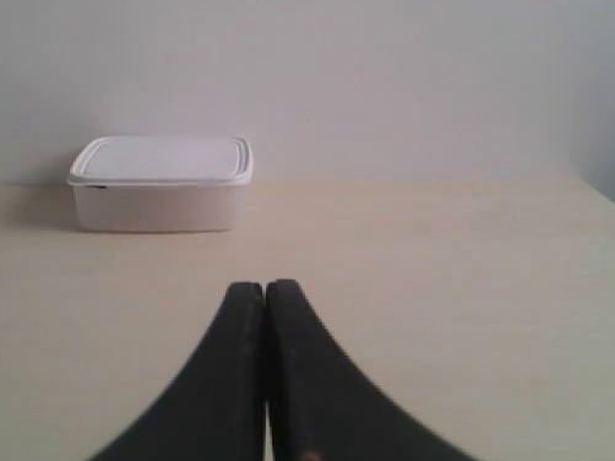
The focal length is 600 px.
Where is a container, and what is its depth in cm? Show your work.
Position in the image: (159, 185)
Opposite edges: (69, 184), (248, 184)
Size in pixels = 248 - 69 = 179 px
Physical size ≈ 17.7 cm
Depth = focal length * physical size / size in pixels = 600 * 17.7 / 179 = 59.3 cm
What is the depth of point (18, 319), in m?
0.49
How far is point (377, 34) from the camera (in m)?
0.67
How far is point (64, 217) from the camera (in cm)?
65.5
